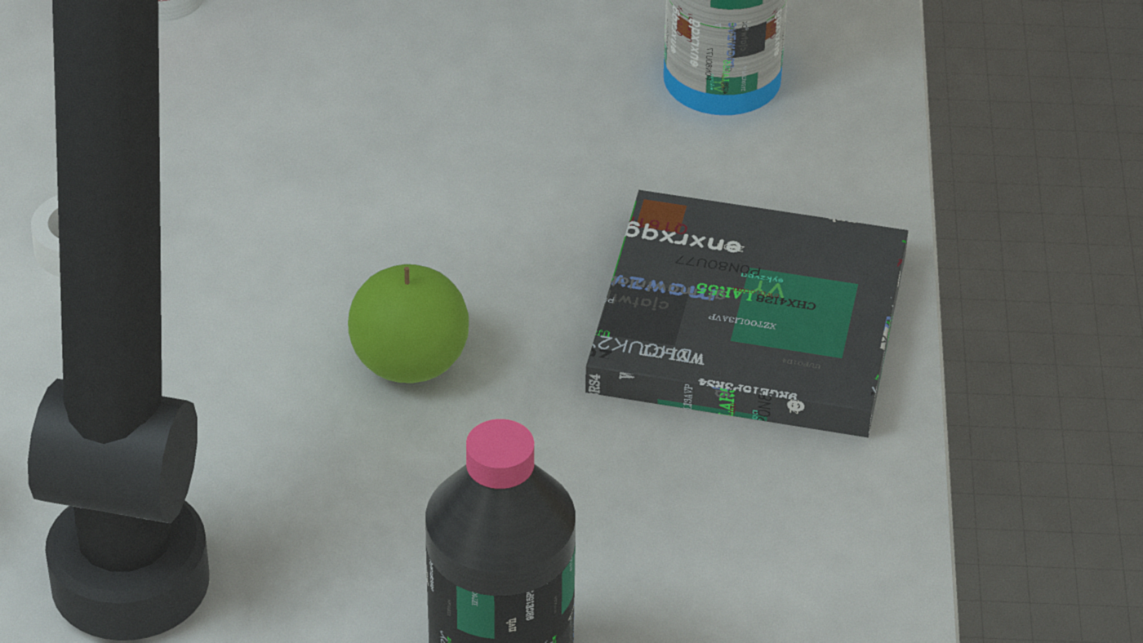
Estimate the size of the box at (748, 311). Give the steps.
True size ~ 14.7 cm
Opposite edges: (609, 289), (889, 334)
Size in pixels = sqrt((889 - 609)**2 + (334 - 289)**2) = 284 px
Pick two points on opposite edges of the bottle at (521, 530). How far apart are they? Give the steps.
True size ~ 6.7 cm
Opposite edges: (425, 530), (575, 530)
Size in pixels = 575 - 425 = 150 px
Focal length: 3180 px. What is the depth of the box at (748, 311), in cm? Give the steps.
Depth = focal length * true size / size in pixels = 3180 * 14.7 / 284 = 164.6 cm
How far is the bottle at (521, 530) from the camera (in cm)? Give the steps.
Depth = focal length * true size / size in pixels = 3180 * 6.7 / 150 = 142.0 cm
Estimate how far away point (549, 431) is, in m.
1.618
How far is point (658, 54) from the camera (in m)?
1.836
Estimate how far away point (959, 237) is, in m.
2.862
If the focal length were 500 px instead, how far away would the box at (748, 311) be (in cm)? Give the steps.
Depth = focal length * true size / size in pixels = 500 * 14.7 / 284 = 25.9 cm
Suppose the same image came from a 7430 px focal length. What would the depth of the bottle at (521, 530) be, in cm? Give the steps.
Depth = focal length * true size / size in pixels = 7430 * 6.7 / 150 = 331.9 cm
